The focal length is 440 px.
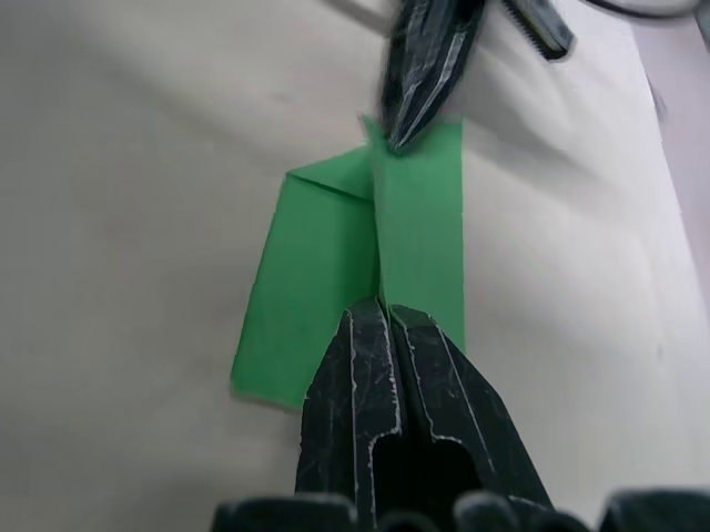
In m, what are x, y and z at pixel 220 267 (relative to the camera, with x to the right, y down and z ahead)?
(-0.035, 0.001, 0.111)

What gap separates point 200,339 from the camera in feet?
0.338

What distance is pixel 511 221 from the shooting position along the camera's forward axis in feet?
0.588

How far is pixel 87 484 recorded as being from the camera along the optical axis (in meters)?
0.084

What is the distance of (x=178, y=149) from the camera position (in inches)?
4.59

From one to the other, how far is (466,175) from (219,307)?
111mm

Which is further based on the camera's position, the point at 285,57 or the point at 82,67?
the point at 285,57

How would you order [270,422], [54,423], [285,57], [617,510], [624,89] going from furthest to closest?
[624,89], [285,57], [270,422], [54,423], [617,510]

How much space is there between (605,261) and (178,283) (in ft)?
0.644

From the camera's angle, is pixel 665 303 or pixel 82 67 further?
pixel 665 303

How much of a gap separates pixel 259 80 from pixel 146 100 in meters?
0.037

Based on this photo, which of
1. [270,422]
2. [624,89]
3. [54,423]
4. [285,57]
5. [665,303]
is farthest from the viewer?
[624,89]

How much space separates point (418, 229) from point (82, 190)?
95 millimetres

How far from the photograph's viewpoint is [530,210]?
0.190 m

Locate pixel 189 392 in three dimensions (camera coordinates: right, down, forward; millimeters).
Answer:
(-38, 30, 98)

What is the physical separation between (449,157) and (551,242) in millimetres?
63

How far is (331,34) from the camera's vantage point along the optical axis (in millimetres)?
163

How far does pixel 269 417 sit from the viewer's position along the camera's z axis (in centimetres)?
10.6

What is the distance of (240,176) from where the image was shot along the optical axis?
4.86 inches

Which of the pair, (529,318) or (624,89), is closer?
(529,318)

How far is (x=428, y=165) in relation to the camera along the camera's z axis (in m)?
0.163

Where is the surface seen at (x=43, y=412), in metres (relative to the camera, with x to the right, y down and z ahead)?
(-0.061, 0.030, 0.084)

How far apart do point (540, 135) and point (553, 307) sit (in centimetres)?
9.4
